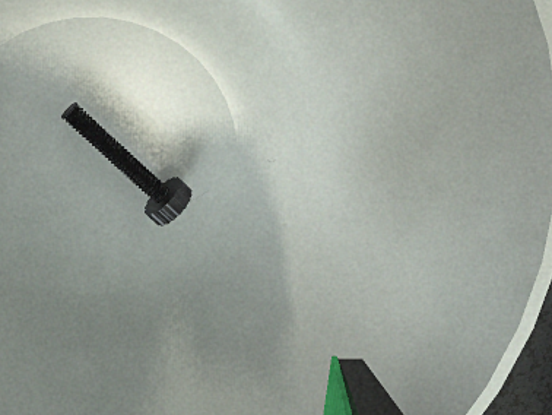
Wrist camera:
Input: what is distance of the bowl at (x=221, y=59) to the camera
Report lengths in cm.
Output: 12.7 cm
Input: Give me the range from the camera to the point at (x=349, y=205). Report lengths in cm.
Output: 13.8 cm
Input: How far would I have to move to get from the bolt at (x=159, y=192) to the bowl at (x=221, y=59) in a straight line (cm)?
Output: 2.8 cm
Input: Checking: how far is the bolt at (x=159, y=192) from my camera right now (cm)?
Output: 12.7 cm
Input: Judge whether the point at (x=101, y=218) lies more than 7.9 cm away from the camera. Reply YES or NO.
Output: YES
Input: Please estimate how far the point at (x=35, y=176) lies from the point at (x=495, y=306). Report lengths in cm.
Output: 8.6 cm
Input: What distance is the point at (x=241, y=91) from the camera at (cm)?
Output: 13.1 cm
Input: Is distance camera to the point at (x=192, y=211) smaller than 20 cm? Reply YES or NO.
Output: YES
